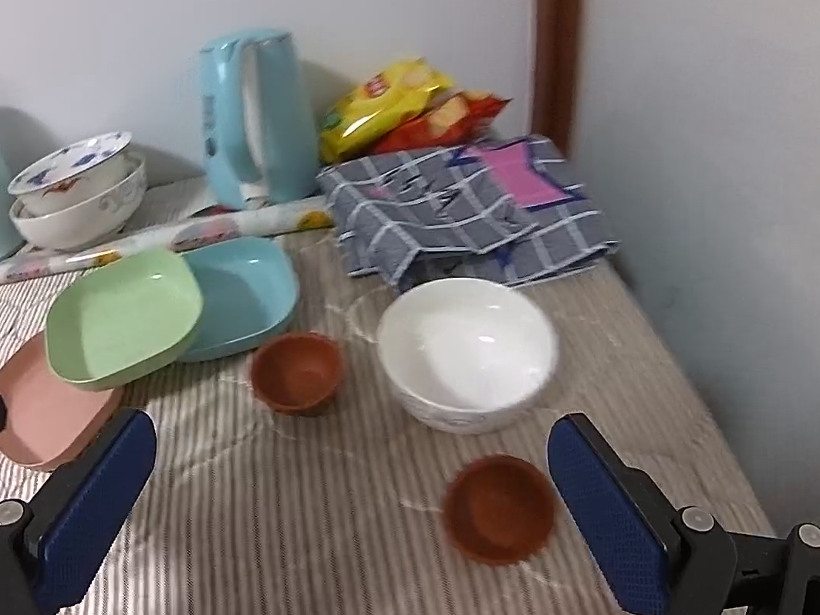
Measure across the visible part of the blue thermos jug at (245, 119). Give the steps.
Real size ≈ 12.7 cm
Opposite edges: (203, 124), (312, 112)
Size in the image = √((312 − 203)² + (124 − 112)²) = 110 px
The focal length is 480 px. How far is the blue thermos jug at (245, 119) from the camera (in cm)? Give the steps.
Distance = focal length × real size ÷ size in the image = 480 × 12.7 ÷ 110 = 55.4 cm
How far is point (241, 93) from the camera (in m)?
0.43
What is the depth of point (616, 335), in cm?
38.1
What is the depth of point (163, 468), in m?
0.32
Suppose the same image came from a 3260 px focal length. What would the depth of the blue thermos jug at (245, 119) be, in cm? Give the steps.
Distance = focal length × real size ÷ size in the image = 3260 × 12.7 ÷ 110 = 376.4 cm
